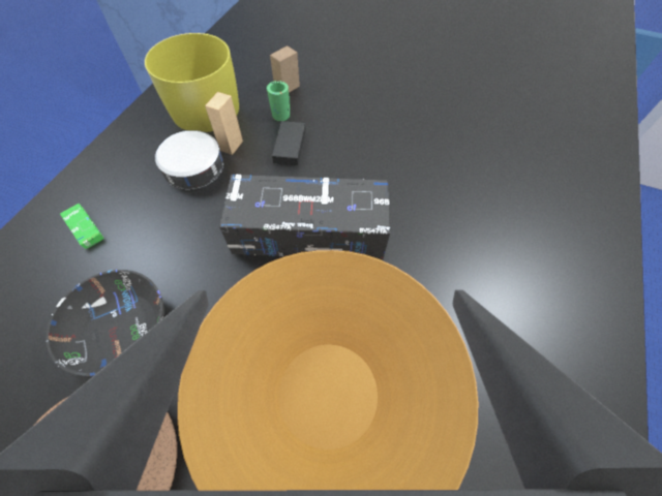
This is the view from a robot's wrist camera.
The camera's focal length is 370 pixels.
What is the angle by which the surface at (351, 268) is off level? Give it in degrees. 51
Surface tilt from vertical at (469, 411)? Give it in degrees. 38
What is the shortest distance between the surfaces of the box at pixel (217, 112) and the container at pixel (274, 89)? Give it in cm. 6.5
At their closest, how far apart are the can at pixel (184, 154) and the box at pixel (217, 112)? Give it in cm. 0.5
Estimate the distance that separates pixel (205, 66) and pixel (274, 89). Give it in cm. 13.0
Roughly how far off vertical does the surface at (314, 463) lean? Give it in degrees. 43
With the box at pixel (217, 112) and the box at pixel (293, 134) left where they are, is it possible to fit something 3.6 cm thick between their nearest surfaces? yes
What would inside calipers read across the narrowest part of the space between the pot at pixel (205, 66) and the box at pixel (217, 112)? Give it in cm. 2.3
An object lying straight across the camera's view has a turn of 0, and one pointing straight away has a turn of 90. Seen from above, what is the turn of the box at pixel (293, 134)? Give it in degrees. 83
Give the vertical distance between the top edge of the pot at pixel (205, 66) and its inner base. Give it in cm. 8.7
